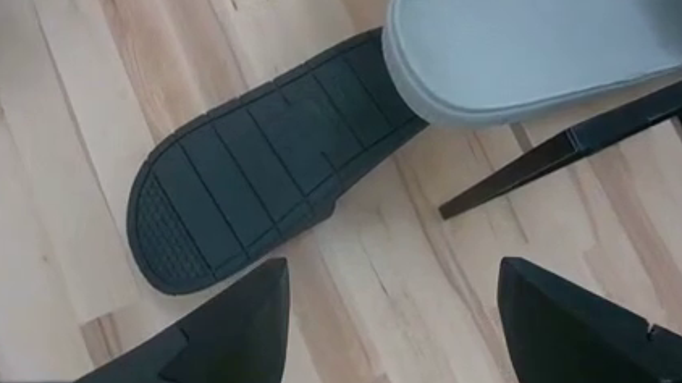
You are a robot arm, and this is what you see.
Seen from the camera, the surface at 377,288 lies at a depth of 37.7 cm.
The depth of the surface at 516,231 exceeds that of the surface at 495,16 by 16.0 cm.
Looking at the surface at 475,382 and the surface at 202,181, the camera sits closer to the surface at 202,181.
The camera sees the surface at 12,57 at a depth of 37.7 cm.
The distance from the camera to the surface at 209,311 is 7.9 cm.
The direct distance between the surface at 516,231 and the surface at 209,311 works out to 35.5 cm.
